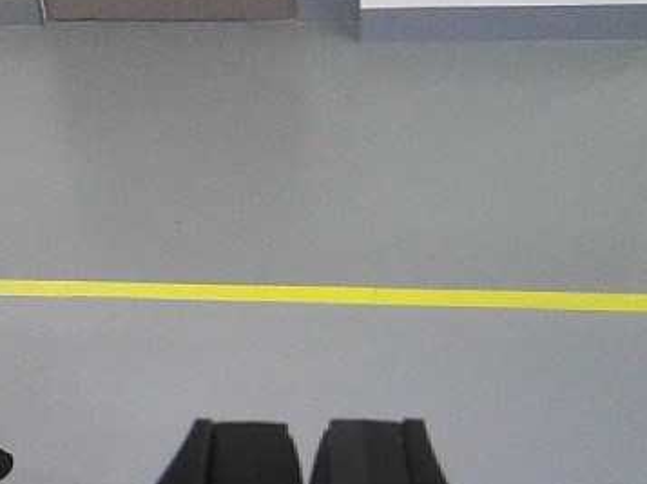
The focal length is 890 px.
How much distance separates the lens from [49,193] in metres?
2.101

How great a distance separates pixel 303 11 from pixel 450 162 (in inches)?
46.71

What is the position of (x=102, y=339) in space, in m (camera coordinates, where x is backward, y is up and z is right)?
(-1.599, -0.176, -0.398)

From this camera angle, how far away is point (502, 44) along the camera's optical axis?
278.8 centimetres

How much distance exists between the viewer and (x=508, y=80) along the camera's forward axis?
254.1 cm

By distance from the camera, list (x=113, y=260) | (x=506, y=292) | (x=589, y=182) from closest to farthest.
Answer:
1. (x=506, y=292)
2. (x=113, y=260)
3. (x=589, y=182)

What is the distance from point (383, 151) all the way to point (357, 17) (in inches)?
39.92

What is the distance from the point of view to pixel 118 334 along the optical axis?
1607mm

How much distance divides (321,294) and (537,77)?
1.191 metres

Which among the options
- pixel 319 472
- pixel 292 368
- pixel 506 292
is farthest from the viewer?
pixel 506 292

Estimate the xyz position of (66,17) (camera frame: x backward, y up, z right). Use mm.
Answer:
(-3213, 805, -923)

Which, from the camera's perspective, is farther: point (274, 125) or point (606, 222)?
point (274, 125)

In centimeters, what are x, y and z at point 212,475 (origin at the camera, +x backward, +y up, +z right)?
(-11.5, -3.0, -1.4)

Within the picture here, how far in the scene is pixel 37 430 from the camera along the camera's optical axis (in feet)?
4.604

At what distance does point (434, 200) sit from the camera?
197.5cm

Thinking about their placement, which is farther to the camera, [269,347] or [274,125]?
[274,125]

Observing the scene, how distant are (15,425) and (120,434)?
0.583 ft

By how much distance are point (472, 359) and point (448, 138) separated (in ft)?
2.852

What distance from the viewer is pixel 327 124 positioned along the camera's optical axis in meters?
2.350

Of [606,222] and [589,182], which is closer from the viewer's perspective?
[606,222]

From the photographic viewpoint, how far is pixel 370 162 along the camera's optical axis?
2.149 m

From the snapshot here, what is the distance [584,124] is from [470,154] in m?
0.333

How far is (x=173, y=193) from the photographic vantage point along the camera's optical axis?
2070 mm
